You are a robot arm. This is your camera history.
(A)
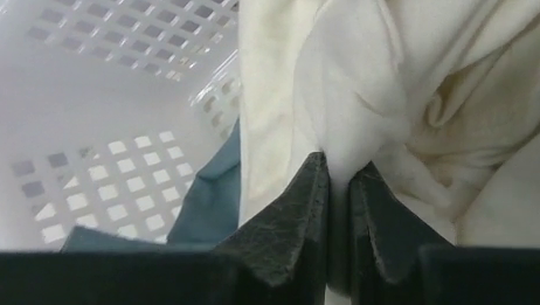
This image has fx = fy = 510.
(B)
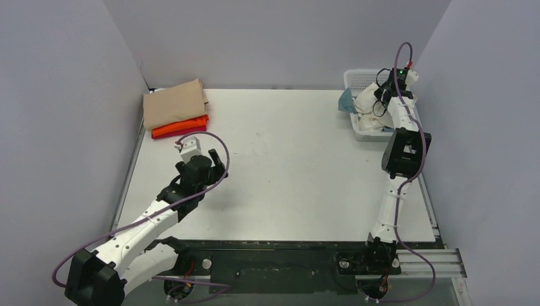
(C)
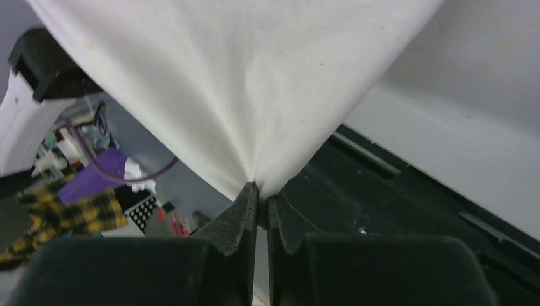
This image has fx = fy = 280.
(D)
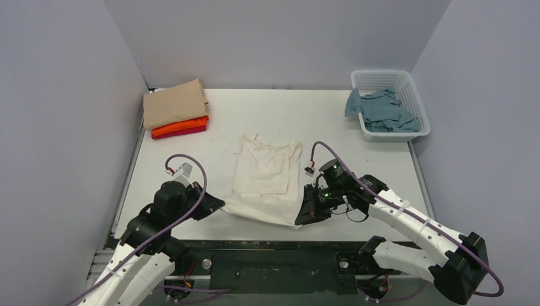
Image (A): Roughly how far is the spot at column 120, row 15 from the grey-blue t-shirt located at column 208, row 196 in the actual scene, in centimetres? 9.2 cm
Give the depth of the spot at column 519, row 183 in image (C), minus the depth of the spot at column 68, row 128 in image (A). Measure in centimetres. -7.1 cm
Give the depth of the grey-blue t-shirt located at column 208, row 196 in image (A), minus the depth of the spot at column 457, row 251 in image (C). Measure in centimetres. 22.3 cm
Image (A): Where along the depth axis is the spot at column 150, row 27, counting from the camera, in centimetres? 24.4 cm
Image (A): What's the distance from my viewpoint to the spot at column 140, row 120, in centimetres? 27.0 cm
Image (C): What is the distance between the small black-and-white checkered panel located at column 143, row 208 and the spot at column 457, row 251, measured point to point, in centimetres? 142.1 cm
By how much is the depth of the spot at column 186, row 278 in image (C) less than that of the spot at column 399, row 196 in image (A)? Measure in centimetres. 10.6 cm
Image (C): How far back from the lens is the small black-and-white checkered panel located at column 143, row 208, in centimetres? 129.3 cm
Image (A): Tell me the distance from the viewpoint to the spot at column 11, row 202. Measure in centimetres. 21.7 cm
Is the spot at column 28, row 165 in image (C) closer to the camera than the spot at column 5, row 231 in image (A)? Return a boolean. false
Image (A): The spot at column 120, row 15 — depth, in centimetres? 22.8 cm
